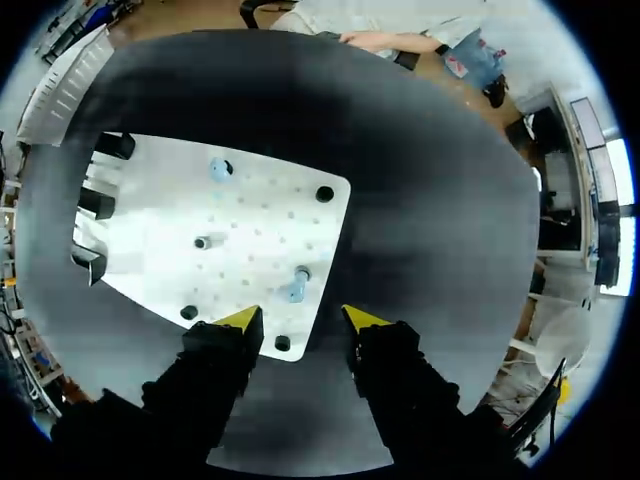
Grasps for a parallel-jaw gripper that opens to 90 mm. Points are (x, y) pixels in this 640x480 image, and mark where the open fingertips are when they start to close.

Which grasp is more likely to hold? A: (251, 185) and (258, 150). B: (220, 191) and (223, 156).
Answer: B

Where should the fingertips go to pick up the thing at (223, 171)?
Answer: [[207, 190], [239, 158]]

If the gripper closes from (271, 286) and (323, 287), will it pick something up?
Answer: Yes

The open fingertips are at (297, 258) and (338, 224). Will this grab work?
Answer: No

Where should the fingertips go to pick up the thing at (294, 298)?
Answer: [[275, 275], [317, 287]]

